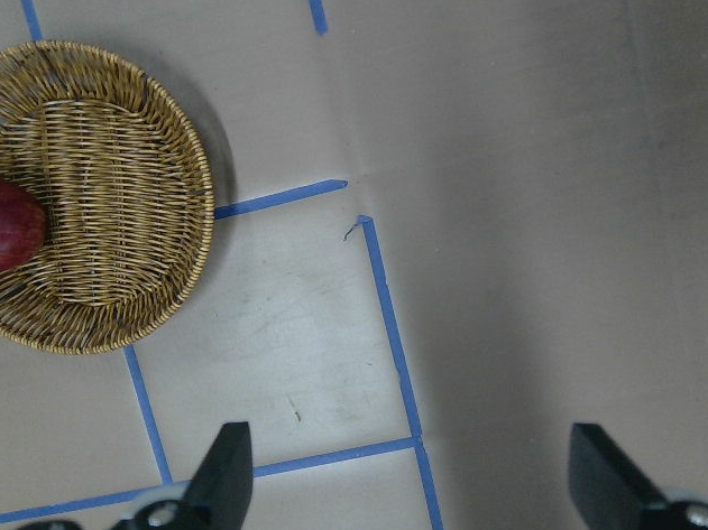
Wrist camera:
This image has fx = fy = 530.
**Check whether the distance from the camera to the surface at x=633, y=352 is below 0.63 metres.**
yes

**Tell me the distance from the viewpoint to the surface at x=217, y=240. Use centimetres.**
44.9 centimetres

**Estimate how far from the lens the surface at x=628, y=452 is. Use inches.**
17.6 inches

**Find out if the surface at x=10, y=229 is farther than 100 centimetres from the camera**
no

